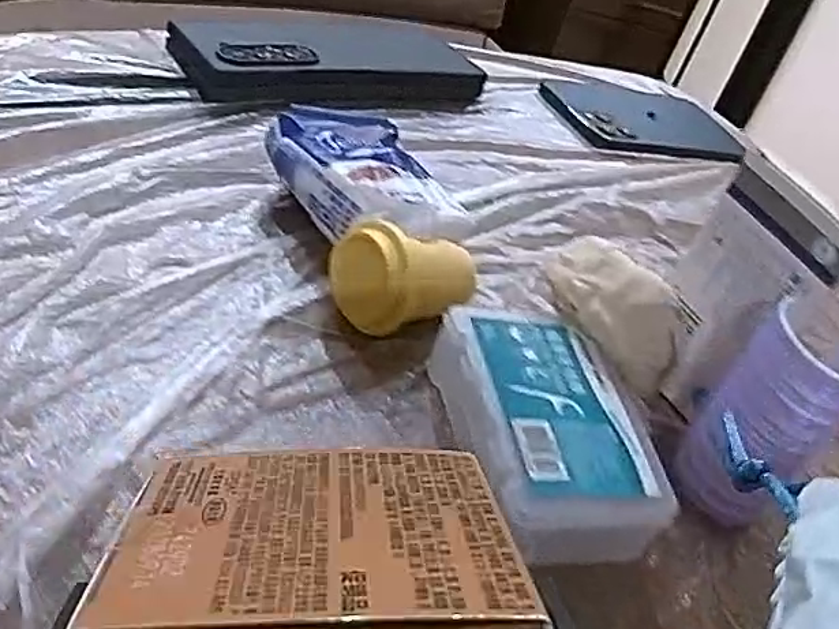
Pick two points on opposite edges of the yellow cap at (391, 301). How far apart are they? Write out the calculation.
True size ≈ 3.2 cm
Endpoints: (380, 337), (413, 236)
Size in the image = √((413 − 380)² + (337 − 236)²) = 106 px
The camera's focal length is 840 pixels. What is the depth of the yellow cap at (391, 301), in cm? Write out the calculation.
Distance from the camera = focal length × true size / size in the image = 840 × 3.2 / 106 = 25.4 cm
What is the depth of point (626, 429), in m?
0.222
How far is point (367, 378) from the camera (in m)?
0.248
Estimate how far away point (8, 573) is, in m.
0.179
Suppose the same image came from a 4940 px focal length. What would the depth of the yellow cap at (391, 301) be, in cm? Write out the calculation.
Distance from the camera = focal length × true size / size in the image = 4940 × 3.2 / 106 = 149.1 cm
